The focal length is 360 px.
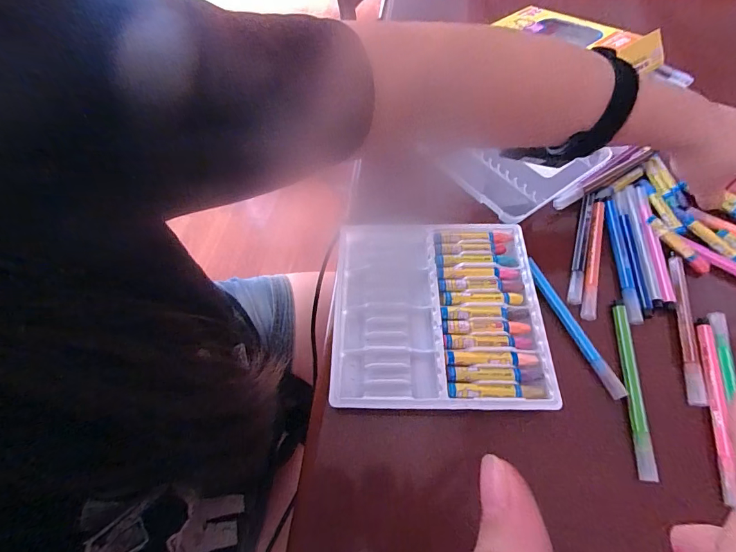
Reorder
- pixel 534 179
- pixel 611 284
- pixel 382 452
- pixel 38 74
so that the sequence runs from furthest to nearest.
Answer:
pixel 534 179 > pixel 611 284 > pixel 382 452 > pixel 38 74

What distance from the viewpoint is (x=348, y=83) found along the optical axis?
222 mm

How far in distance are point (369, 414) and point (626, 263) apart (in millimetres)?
265

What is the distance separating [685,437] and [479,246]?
20.0cm

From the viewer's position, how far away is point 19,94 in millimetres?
183

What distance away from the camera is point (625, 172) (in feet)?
1.21

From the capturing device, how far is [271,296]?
1.760ft

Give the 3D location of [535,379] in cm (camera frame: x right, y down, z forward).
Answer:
(12.6, 7.8, 27.2)

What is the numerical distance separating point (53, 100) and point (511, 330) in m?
0.33

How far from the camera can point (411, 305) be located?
1.012 ft

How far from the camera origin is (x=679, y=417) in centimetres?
26.1

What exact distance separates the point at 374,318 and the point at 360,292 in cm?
2.9

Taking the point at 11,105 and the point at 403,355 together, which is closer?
the point at 11,105

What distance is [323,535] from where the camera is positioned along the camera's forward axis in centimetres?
26.1

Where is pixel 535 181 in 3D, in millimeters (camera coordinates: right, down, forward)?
(180, -101, 383)

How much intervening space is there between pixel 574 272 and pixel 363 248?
19.1 centimetres

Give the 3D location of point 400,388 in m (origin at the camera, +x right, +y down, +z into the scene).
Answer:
(0.025, 0.086, 0.276)

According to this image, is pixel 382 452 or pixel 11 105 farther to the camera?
pixel 382 452

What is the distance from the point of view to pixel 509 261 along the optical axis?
0.32 m

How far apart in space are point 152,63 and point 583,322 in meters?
0.35

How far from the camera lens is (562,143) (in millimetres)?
278

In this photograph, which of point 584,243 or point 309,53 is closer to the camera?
point 309,53

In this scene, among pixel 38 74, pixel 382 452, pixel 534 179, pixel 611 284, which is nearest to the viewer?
pixel 38 74
